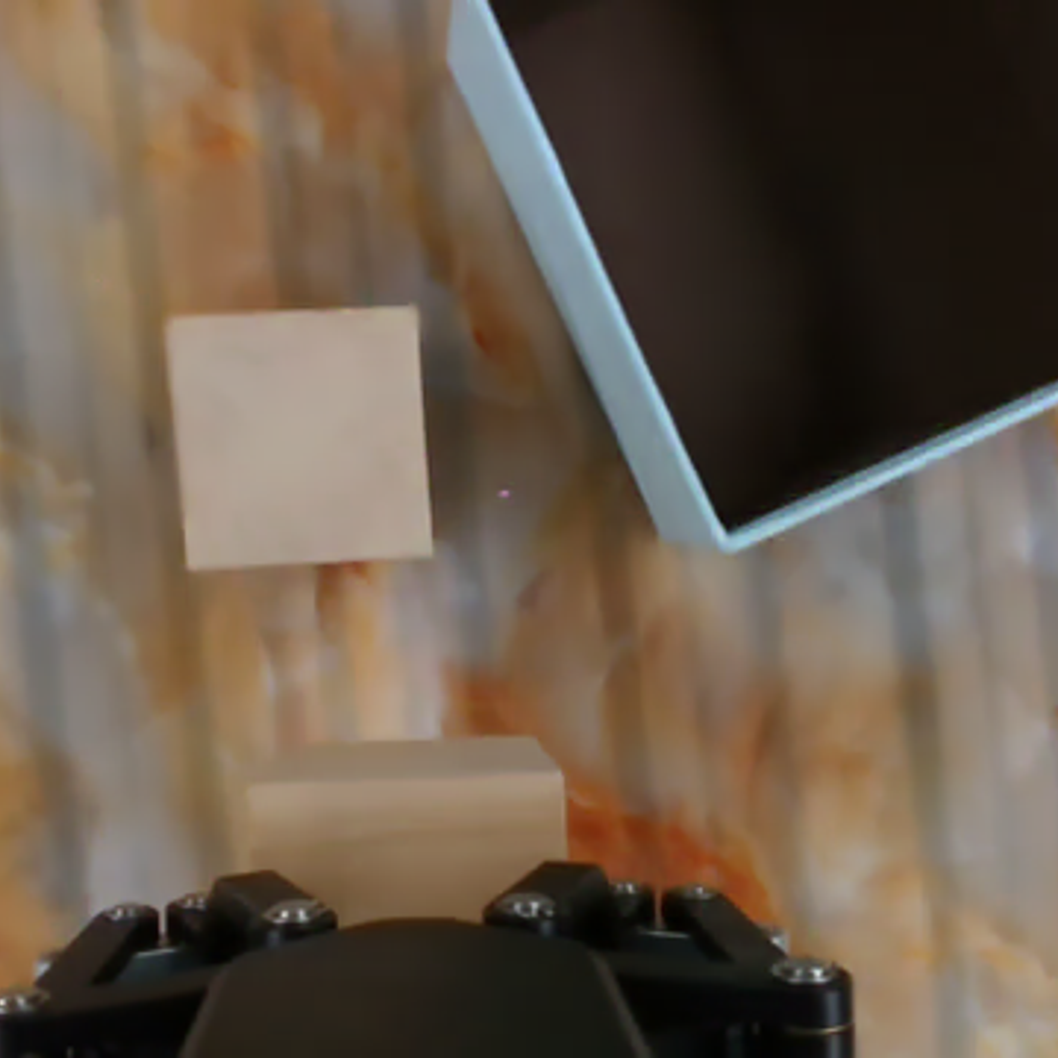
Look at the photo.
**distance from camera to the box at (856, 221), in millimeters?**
306 millimeters from the camera.

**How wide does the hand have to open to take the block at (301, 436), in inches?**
About 2.2 inches, judging by the image.

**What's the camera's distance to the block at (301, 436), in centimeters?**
The depth is 30.5 centimeters.

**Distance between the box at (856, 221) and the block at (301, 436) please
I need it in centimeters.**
They're about 13.7 centimeters apart.

